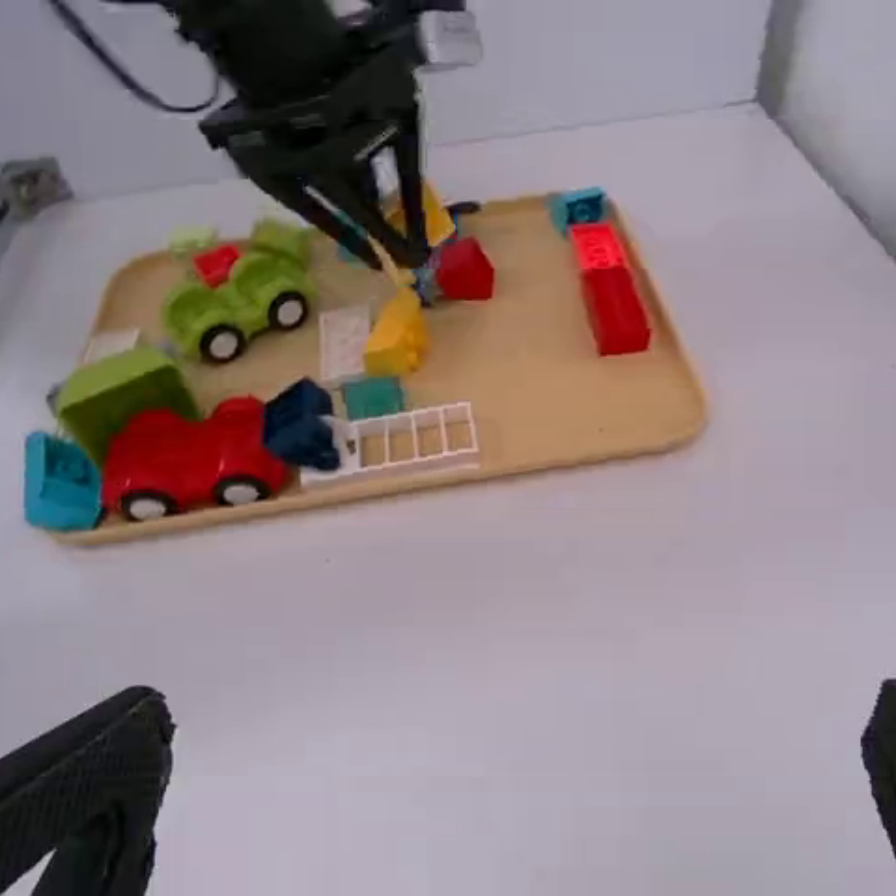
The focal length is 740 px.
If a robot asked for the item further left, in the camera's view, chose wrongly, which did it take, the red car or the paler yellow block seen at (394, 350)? The paler yellow block.
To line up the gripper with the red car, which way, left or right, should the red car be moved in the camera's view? Right.
